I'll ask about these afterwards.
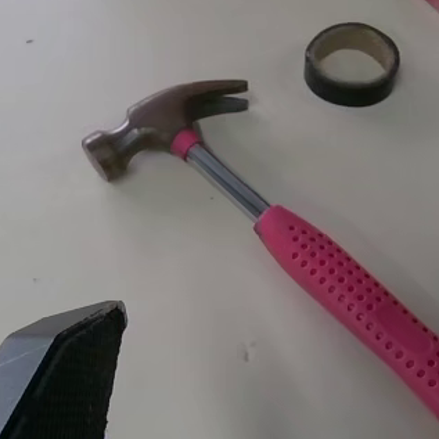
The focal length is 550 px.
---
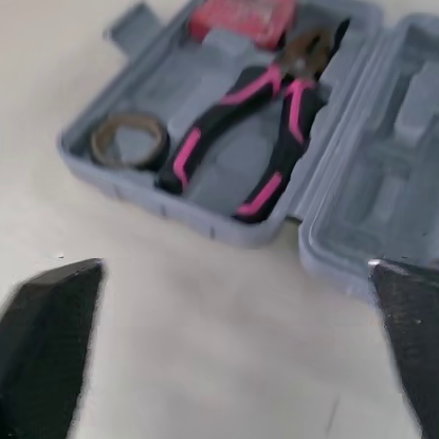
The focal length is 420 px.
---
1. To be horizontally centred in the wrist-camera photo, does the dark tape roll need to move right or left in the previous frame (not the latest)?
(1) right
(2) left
2
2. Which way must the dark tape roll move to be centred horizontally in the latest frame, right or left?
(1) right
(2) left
1
